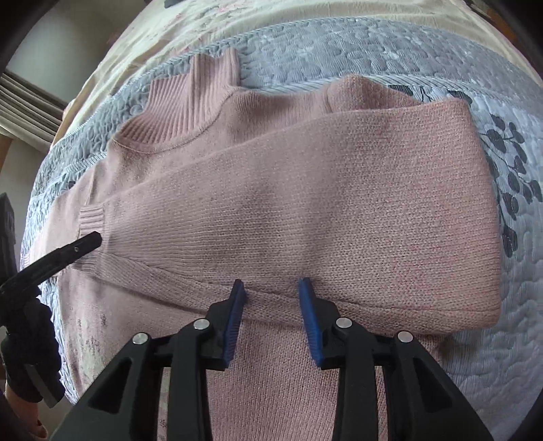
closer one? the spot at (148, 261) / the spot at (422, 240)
the spot at (422, 240)
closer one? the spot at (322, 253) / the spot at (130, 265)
the spot at (322, 253)
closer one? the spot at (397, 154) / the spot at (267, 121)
the spot at (397, 154)
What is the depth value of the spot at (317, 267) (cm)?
11.3 cm
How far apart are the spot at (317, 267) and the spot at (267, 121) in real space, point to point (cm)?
11.9 cm
